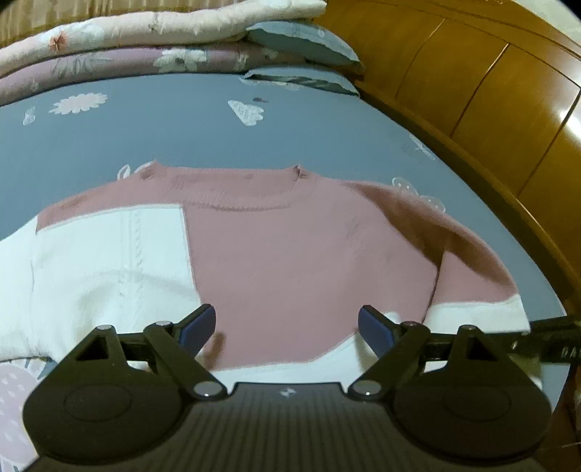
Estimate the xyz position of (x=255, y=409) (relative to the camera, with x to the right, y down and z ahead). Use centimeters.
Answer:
(-0.7, 3.7, 5.4)

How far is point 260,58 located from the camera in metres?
0.74

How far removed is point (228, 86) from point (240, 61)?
0.656 feet

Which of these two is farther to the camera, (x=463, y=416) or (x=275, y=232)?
(x=275, y=232)

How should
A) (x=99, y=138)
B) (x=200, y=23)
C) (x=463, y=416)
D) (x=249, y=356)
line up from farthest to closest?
1. (x=200, y=23)
2. (x=99, y=138)
3. (x=249, y=356)
4. (x=463, y=416)

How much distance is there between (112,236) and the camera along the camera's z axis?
0.733ft

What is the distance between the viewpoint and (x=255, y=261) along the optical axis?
25.2cm

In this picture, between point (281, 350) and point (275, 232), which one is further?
point (275, 232)

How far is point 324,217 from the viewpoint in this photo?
31.9cm

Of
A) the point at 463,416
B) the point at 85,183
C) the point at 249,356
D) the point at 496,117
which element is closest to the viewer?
the point at 463,416

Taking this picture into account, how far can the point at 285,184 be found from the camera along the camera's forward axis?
34.8 cm

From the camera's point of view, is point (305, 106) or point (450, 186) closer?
point (450, 186)

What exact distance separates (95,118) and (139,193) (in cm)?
29.1

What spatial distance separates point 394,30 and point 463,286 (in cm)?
98.5

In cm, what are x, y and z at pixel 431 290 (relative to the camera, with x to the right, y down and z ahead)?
(16.8, 5.1, 28.2)

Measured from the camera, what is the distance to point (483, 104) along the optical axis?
1.689 feet

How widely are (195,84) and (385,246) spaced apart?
617mm

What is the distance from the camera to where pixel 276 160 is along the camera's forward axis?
397mm

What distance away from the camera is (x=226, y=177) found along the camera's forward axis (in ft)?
1.08

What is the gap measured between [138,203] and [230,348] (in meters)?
0.18

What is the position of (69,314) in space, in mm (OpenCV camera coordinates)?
(-164, 52, 152)

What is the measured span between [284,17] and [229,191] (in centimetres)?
73.4

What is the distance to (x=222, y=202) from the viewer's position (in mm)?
295
